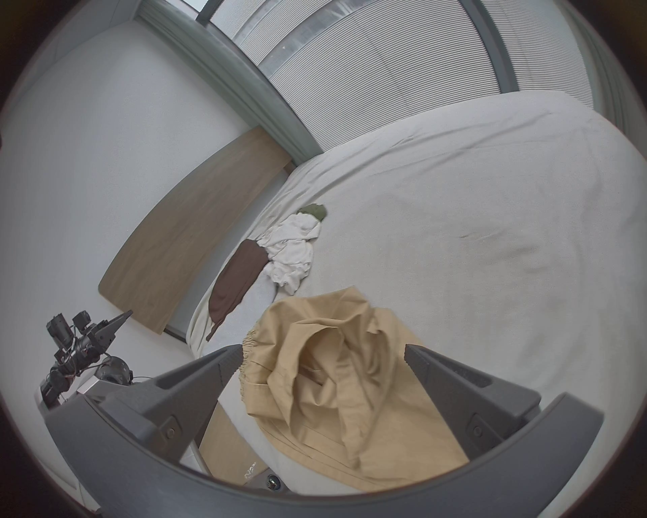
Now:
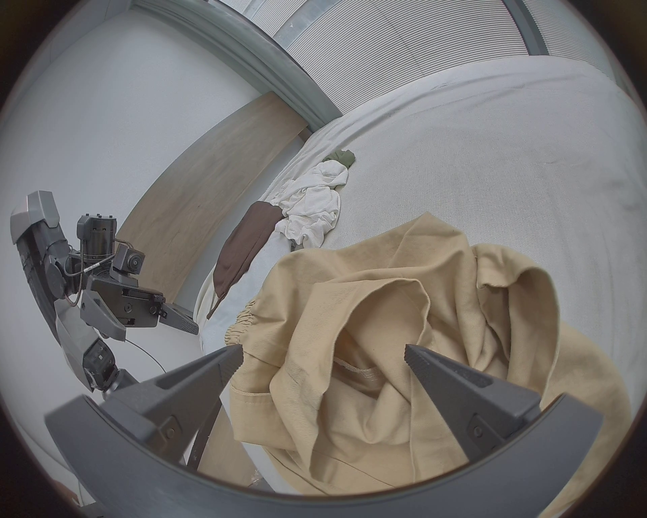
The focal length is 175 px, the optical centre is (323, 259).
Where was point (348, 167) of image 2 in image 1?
[320, 220]
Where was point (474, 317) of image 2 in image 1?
[367, 346]
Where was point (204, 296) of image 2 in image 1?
[197, 319]
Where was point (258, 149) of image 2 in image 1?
[246, 183]
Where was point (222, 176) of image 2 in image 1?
[213, 209]
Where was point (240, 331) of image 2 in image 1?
[247, 350]
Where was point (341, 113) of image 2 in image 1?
[321, 150]
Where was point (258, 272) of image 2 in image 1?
[250, 306]
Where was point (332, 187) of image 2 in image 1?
[307, 240]
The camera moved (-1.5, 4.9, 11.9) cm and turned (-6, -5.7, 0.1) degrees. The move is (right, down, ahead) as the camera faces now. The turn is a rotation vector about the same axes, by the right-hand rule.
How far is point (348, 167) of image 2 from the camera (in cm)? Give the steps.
In image 1: (320, 220)
Lens distortion: too large to triangulate
Depth by eye ≈ 39.5 cm
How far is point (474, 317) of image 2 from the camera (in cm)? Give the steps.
In image 1: (367, 346)
Lens distortion: too large to triangulate
Depth by eye ≈ 7.8 cm
